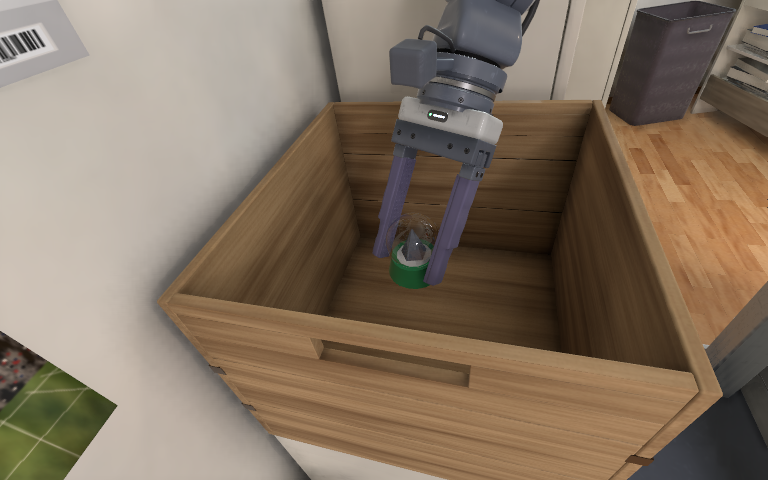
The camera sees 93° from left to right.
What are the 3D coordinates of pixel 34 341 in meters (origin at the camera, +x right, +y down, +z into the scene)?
(-0.191, 0.056, 0.199)

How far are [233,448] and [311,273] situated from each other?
20.5cm

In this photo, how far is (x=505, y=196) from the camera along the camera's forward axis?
0.509 m

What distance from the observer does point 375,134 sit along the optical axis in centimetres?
49.4

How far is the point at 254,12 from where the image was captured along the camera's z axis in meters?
0.354

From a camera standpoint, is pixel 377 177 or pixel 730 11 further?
pixel 730 11

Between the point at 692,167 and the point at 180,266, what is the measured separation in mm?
2464

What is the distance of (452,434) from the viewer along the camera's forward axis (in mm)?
281

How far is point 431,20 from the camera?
43.8cm

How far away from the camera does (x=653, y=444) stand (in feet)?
0.703

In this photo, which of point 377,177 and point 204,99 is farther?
point 377,177

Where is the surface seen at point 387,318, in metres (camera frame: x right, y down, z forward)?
(0.005, 0.109, 0.506)

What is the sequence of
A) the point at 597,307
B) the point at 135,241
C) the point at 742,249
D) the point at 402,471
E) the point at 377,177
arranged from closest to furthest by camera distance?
the point at 135,241 < the point at 597,307 < the point at 402,471 < the point at 377,177 < the point at 742,249

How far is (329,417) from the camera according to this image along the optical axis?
0.325 meters

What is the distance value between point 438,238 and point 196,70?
240 millimetres

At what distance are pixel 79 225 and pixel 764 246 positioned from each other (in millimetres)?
2156

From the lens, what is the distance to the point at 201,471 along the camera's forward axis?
0.337 m

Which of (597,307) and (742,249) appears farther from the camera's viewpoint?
(742,249)

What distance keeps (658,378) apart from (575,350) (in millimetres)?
219

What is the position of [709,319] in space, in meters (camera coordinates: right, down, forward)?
(1.146, 0.280, 1.280)

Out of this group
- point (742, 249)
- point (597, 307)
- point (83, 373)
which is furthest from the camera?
point (742, 249)

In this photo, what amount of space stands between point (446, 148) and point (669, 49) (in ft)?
8.141

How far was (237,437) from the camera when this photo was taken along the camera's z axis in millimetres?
386
